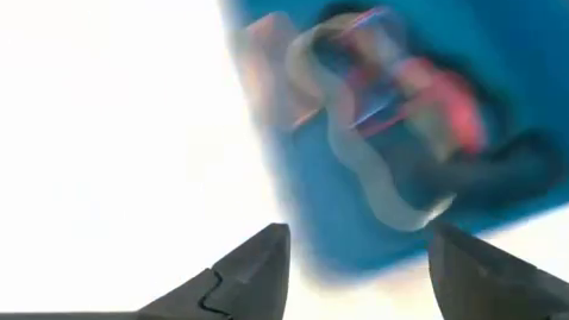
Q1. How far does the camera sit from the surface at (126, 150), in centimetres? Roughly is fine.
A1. 24 centimetres.

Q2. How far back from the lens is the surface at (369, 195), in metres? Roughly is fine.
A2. The surface at (369, 195) sits about 0.23 metres away.

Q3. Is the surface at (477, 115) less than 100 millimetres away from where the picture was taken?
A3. no

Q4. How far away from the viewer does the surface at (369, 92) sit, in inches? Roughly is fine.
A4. It's 10 inches away.

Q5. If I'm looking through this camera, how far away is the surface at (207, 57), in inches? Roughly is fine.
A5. Roughly 10 inches.

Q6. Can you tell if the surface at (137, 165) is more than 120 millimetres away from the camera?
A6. yes

